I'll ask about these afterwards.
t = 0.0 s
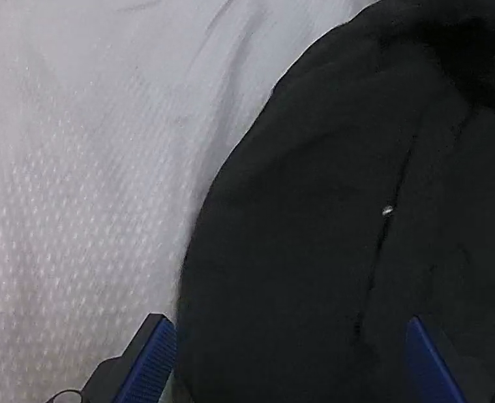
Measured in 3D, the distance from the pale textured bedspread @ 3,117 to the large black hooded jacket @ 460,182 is 27.2 centimeters.
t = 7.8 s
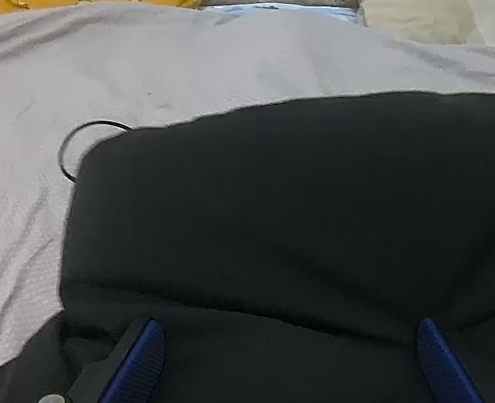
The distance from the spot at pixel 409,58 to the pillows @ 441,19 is 22.9 centimeters.
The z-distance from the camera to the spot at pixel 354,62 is 51.4 centimeters.
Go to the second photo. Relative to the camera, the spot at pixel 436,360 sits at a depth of 9.1 centimeters.
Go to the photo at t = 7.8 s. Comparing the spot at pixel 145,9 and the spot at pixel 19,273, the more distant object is the spot at pixel 145,9.
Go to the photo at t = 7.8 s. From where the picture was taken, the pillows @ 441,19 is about 65.4 centimeters away.
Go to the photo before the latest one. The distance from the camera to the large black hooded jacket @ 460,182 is 21.7 centimeters.
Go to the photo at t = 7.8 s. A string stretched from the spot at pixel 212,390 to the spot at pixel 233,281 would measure 3.3 centimeters.
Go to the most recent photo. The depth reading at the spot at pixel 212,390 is 10.3 centimeters.
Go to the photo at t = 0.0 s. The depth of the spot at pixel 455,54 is 23.3 centimeters.
